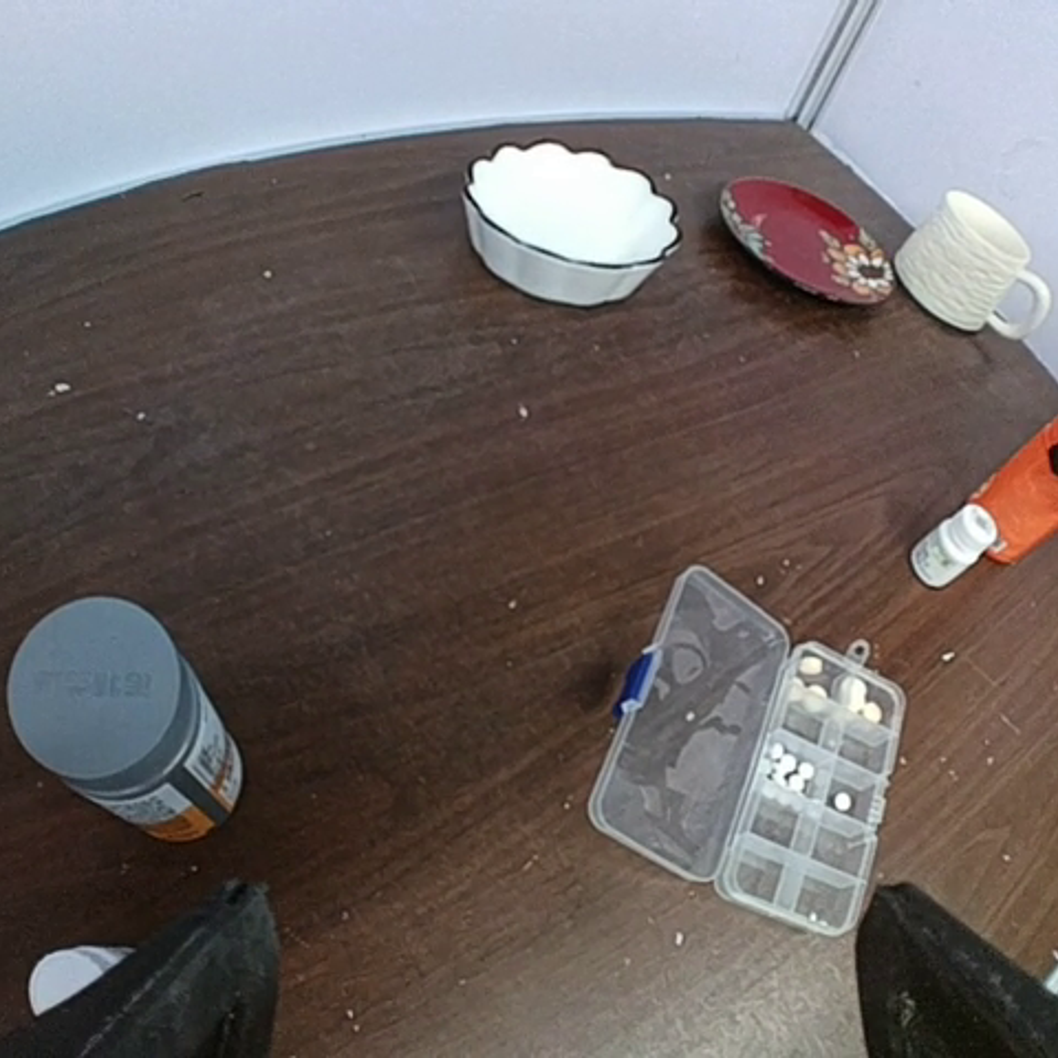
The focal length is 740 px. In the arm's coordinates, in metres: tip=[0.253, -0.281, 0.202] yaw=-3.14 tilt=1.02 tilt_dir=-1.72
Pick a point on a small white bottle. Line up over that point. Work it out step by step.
Small white bottle: at (962, 538)
Spot straight below the gripper: (447, 960)
Gap right in the picture ≈ 0.257 m
Gap up in the picture ≈ 0.203 m
Picture right, in the arm's axes = (cos(yaw), sin(yaw)) = (cos(-3.14), sin(-3.14)) = (-1.000, -0.002)
Picture up, in the arm's axes = (-sin(yaw), cos(yaw)) = (0.002, -1.000)
Move = gap right * picture right + gap up * picture up = 0.257 * (-1.000, -0.002) + 0.203 * (0.002, -1.000) = (-0.257, -0.204) m
Goal = tip + move = (0.253, -0.281) + (-0.257, -0.204) = (-0.004, -0.485) m
Distance to move = sqrt((-0.257)^2 + (-0.204)^2) = 0.328 m
Lined up to begin with (within 0.02 m)? 0.328 >= 0.02, so no
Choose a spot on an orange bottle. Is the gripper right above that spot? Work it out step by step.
Orange bottle: at (1030, 501)
Spot straight below the gripper: (447, 960)
Gap right in the picture ≈ 0.315 m
Gap up in the picture ≈ 0.230 m
Picture right, in the arm's axes = (cos(yaw), sin(yaw)) = (cos(-3.14), sin(-3.14)) = (-1.000, -0.002)
Picture up, in the arm's axes = (-sin(yaw), cos(yaw)) = (0.002, -1.000)
Move = gap right * picture right + gap up * picture up = 0.315 * (-1.000, -0.002) + 0.230 * (0.002, -1.000) = (-0.315, -0.231) m
Goal = tip + move = (0.253, -0.281) + (-0.315, -0.231) = (-0.062, -0.512) m
Distance to move = sqrt((-0.315)^2 + (-0.231)^2) = 0.391 m
Lined up (within 0.02 m)? 0.391 >= 0.02, so no
